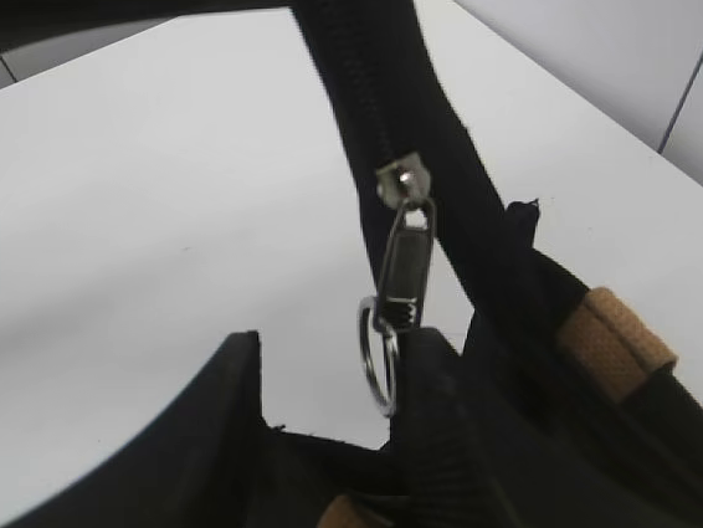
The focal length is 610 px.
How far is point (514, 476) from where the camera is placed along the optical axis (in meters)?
0.073

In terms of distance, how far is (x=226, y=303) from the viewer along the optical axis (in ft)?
1.265

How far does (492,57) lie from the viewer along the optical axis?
47.3cm

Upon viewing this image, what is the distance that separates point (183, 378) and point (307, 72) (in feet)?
0.874

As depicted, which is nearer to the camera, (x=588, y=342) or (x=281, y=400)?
(x=588, y=342)

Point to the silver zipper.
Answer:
(400, 271)

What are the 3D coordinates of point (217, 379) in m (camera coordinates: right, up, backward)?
(-0.021, -0.018, -0.096)

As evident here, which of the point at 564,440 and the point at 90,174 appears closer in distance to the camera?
the point at 564,440

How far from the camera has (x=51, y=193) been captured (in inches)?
17.82

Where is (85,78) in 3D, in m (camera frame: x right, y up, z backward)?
(-0.231, 0.161, -0.526)

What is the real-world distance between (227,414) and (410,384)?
0.115ft

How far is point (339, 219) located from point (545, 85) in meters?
0.183

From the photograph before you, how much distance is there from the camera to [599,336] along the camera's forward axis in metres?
0.160

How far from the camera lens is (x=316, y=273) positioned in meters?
0.392

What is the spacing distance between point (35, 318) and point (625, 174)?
1.275 feet

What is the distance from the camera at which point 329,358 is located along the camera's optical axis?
1.178ft

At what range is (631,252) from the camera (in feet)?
1.191

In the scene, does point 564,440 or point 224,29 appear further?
point 224,29
